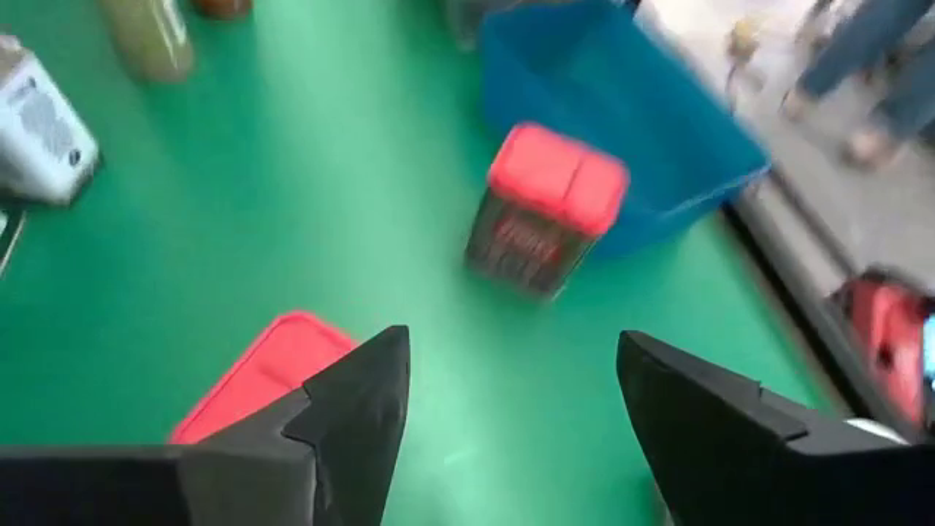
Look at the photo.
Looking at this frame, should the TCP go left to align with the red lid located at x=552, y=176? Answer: no
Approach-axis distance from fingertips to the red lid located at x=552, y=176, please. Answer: 13.5 cm from the fingertips.
